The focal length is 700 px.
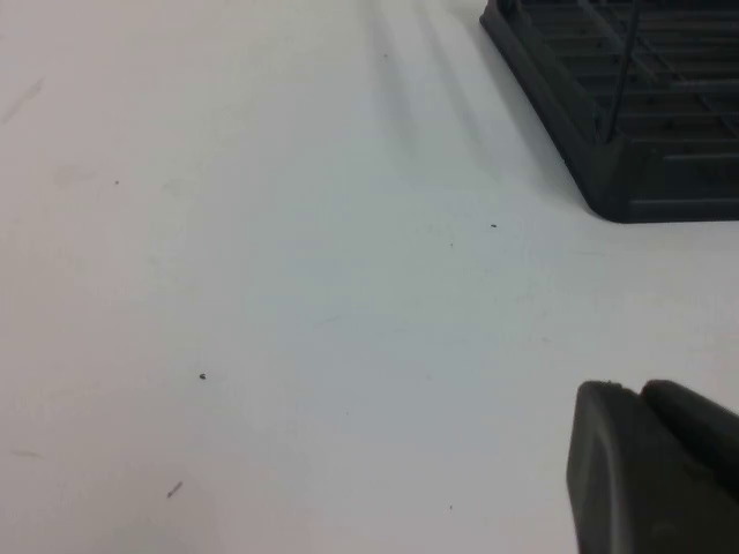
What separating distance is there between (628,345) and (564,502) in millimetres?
94

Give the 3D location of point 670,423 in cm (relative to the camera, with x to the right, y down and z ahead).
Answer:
(4.2, 2.0, 10.0)

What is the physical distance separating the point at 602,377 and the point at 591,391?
0.213 m

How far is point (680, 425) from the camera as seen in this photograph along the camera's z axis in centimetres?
9.9

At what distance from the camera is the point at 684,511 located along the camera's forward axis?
7.9 centimetres

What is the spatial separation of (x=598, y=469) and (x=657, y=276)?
287mm

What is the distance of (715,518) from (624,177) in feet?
1.132

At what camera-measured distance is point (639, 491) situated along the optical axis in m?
0.083

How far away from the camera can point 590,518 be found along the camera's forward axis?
106 millimetres

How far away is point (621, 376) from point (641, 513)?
24.6 centimetres

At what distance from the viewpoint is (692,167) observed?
1.299ft

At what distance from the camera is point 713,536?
0.245ft

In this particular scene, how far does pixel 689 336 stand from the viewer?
33.1 centimetres

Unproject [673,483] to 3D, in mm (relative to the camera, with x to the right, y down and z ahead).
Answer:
(36, 24, 85)

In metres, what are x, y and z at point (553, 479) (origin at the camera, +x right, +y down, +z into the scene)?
(0.070, 0.075, 0.272)

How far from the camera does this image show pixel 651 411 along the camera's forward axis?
4.06 inches

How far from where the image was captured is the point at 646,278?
14.30 inches

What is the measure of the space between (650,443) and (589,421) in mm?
15
